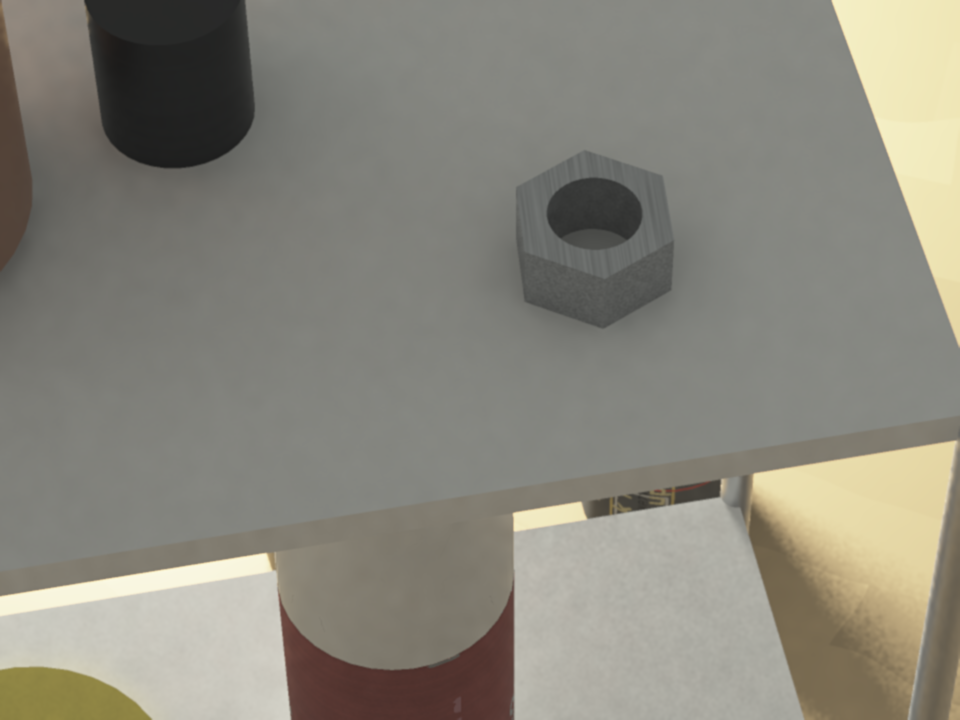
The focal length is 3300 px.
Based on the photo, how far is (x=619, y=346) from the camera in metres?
0.708

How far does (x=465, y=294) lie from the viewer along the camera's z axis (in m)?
0.717

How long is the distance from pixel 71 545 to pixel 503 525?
16.0 centimetres

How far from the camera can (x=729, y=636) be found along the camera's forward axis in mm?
959

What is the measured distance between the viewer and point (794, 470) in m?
1.318

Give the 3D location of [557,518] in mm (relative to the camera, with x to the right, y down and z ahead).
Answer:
(31, 63, 1304)

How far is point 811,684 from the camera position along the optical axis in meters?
1.255

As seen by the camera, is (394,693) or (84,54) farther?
(394,693)

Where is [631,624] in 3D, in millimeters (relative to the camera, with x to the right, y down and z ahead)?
(44, 77, 962)

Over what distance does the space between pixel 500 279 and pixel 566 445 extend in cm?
4.7

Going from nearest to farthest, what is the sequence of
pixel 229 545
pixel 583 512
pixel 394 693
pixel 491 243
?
1. pixel 229 545
2. pixel 491 243
3. pixel 394 693
4. pixel 583 512

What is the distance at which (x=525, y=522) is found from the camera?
1303 mm

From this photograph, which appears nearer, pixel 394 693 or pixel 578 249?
pixel 578 249

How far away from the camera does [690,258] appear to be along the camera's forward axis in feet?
2.372

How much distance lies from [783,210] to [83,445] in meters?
0.164

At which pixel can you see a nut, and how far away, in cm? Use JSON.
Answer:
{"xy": [599, 206], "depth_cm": 72.2}

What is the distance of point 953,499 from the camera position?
71.5 cm

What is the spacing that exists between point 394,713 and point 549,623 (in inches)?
5.44
